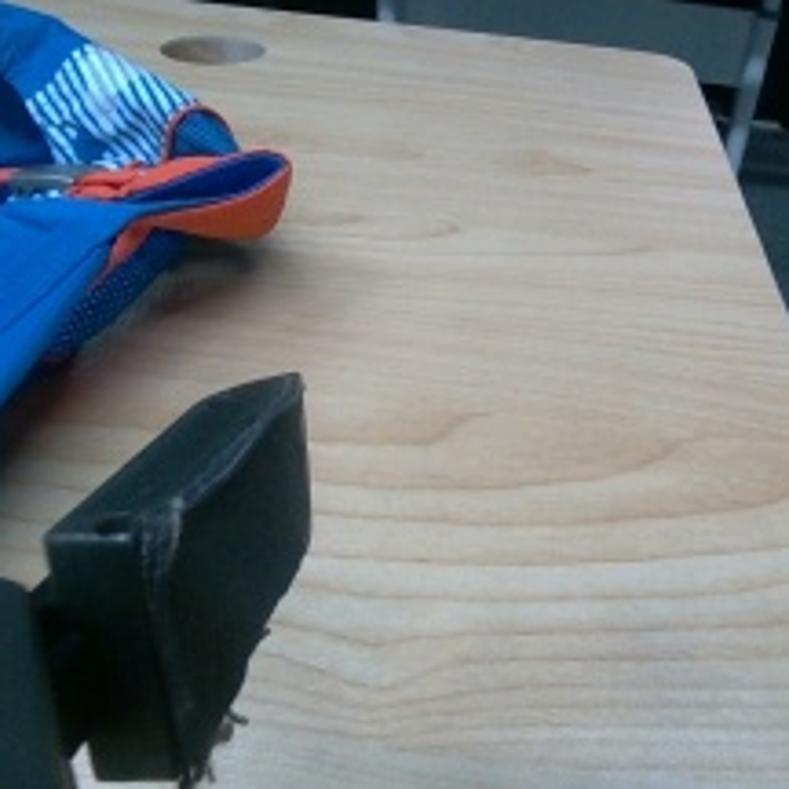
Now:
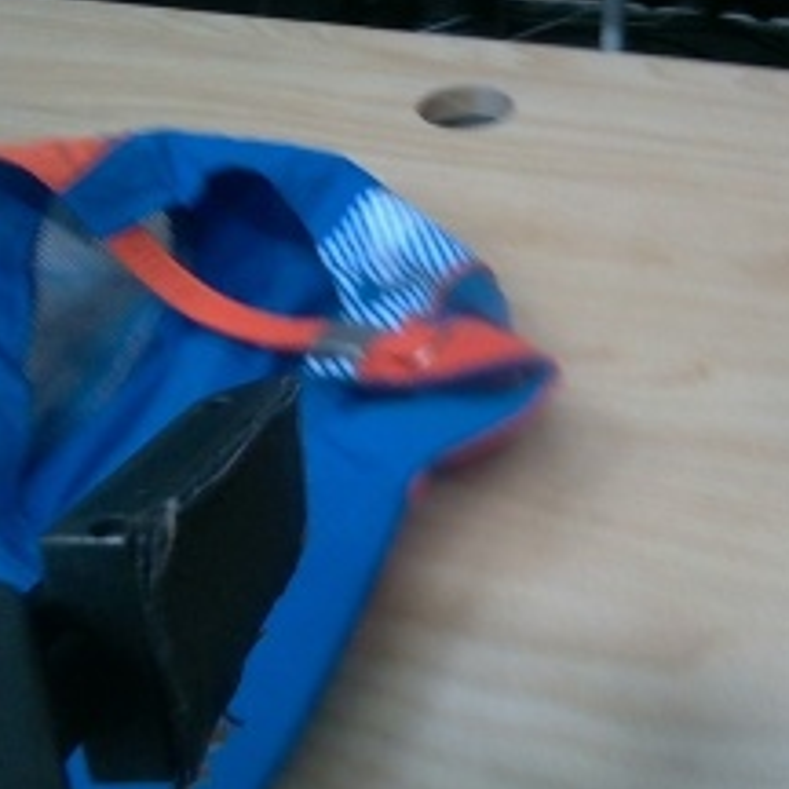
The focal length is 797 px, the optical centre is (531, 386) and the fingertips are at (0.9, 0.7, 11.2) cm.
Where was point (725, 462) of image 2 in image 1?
[475, 290]
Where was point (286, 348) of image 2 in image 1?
out of view
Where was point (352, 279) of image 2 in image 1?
[65, 131]
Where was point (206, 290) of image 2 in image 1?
out of view
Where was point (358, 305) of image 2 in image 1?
[70, 156]
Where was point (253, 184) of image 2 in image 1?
out of view
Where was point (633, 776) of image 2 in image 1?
[385, 531]
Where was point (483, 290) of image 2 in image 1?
[214, 133]
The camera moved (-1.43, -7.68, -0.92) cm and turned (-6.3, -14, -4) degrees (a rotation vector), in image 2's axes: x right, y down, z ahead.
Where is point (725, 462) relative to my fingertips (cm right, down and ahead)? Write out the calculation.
Same point in image 1: (475, 290)
Lens distortion: small
With the camera's turn undone = (475, 290) rotated by (6.3, 14, 4) degrees = (682, 200)
Disparity in y = 200 - 462 = -262 px
Pixels from centre = 200 - 386 = -186 px
Depth = (focal length * move down - pixels from centre * move ahead) / disparity = (797 * (-7.68) - (-186) * (-0.92)) / (-262) = (-6120.96 - 171.12) / (-262) = -6292.08 / (-262) = 24.0 cm
Right of the camera = (x - centre x) * depth / focal length = (725 - 531) * 24.0 / 797 = 5.8 cm
Down from the camera = (y - centre y) * depth / focal length = (462 - 386) * 24.0 / 797 = 2.3 cm
Offset = (right, down, depth) - fingertips = (5.8, 2.3, 24.0) - (0.9, 0.7, 11.2) = (4.9, 1.6, 12.8) cm
If I closed now, would that point be between the fingertips? no
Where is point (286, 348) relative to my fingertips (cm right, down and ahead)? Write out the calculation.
Same point in image 1: out of view, so can't triangulate
Depth ~ 24.9 cm
Right of the camera = (x - centre x) * depth / focal length = (286 - 531) * 24.9 / 797 = -7.7 cm
Down from the camera = (y - centre y) * depth / focal length = (348 - 386) * 24.9 / 797 = -1.2 cm
Offset = (right, down, depth) - fingertips = (-7.7, -1.2, 24.9) - (0.9, 0.7, 11.2) = (-8.6, -1.9, 13.7) cm
If I closed now, would that point be between the fingertips? no
